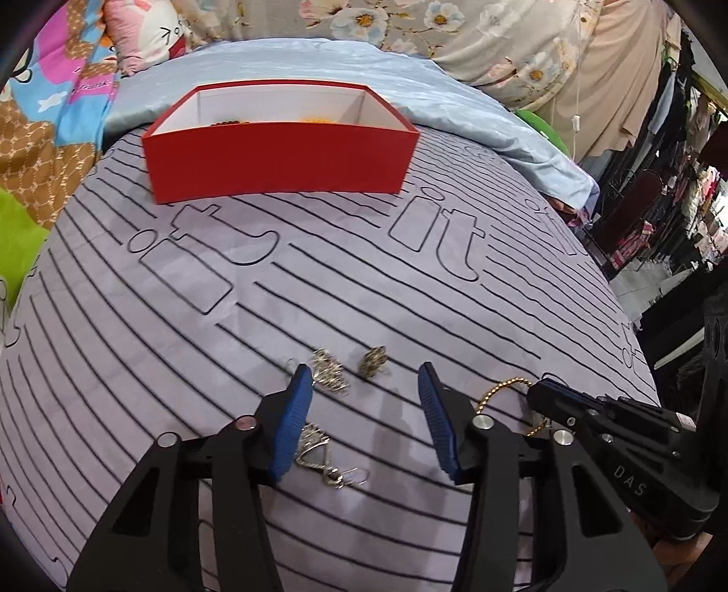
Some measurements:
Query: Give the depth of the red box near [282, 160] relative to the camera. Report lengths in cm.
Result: about 19 centimetres
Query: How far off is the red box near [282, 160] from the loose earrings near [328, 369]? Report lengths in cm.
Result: about 16 centimetres
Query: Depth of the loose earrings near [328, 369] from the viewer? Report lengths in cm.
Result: about 14 centimetres
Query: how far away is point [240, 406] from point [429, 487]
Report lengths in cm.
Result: about 10 centimetres
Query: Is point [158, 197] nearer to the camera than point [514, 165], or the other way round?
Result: point [158, 197]
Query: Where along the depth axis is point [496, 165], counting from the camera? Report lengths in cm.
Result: about 38 centimetres
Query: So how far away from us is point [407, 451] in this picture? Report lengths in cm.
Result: about 13 centimetres
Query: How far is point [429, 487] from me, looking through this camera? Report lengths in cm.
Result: about 12 centimetres
